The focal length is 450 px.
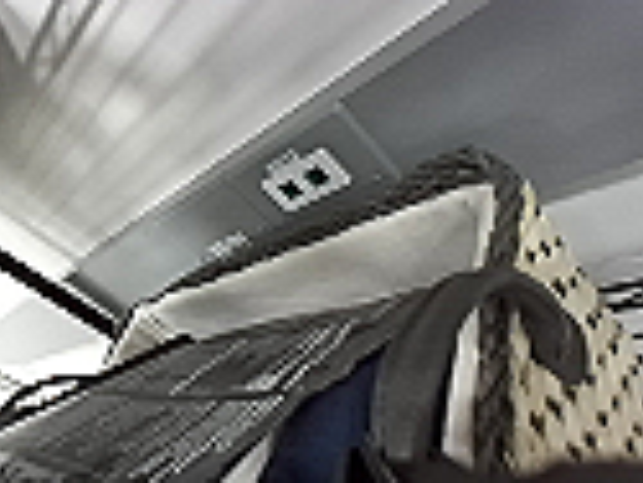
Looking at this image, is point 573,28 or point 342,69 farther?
point 342,69

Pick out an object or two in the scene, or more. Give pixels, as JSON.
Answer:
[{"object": "basket", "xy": [552, 413]}]

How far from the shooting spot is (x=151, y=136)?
16.36 inches

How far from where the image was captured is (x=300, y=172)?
0.32 metres

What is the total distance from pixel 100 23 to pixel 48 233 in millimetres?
402

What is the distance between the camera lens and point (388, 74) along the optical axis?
0.793 ft

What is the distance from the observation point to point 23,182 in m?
0.55

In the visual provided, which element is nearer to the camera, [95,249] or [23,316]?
[95,249]

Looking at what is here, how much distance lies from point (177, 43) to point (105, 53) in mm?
75

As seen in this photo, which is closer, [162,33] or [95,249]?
[162,33]

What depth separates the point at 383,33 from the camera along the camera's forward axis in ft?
0.90

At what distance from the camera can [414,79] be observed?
0.24m

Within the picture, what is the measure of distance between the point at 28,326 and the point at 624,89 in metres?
1.08

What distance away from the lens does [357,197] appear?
0.32 metres

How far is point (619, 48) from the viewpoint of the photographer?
0.647 feet

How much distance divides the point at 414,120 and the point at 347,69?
2.78 inches

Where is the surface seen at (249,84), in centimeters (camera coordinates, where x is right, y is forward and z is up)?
(-5.4, 33.5, 11.7)

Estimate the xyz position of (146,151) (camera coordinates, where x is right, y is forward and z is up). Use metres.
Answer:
(-0.171, 0.433, 0.088)
